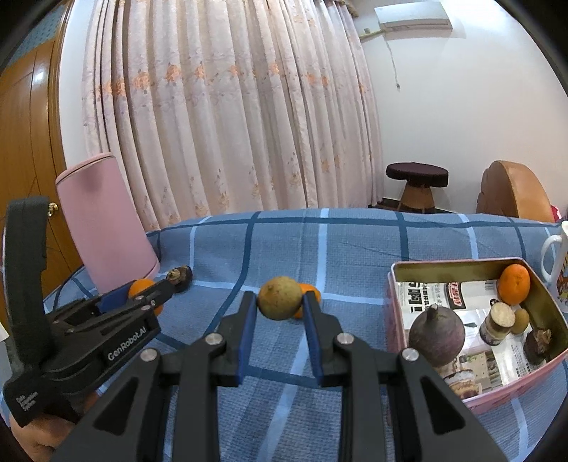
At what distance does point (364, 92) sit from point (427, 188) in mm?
1134

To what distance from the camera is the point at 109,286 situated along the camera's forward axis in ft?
0.900

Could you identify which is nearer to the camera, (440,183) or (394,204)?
(440,183)

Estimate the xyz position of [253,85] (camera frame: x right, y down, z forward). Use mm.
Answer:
(-137, -904, 1007)

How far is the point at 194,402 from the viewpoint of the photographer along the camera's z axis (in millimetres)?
47

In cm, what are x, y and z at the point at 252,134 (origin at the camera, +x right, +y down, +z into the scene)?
(-14.2, -61.9, 112.9)

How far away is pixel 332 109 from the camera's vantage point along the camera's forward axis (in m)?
1.499

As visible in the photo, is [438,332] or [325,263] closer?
[438,332]

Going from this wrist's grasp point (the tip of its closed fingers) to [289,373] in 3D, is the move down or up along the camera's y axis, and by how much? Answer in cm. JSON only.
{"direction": "down", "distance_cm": 7.2}

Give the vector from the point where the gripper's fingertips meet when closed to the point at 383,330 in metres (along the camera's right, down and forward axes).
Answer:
(0.103, 0.048, 0.052)

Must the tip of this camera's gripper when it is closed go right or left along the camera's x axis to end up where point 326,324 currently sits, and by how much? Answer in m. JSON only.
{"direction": "right", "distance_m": 0.021}

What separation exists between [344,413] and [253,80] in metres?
1.379

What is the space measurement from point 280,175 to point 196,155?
1.812ft

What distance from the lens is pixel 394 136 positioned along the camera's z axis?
1962 mm

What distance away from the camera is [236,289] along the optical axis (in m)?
0.274

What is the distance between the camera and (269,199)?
132.7cm

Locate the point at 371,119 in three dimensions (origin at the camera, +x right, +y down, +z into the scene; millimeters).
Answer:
(983, -1286, 1851)

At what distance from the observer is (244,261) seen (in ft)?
0.993

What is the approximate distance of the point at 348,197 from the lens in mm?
1932

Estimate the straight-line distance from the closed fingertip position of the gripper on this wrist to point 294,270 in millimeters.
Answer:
145

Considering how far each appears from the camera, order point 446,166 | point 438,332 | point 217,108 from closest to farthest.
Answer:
1. point 438,332
2. point 217,108
3. point 446,166

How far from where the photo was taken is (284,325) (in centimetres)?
21.0

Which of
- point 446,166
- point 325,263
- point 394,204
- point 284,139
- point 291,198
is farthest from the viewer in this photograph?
point 394,204

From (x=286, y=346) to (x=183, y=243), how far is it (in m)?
0.257

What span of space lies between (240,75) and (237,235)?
114.7 cm

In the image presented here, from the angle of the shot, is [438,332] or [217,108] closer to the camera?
[438,332]

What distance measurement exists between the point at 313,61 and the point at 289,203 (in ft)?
3.752
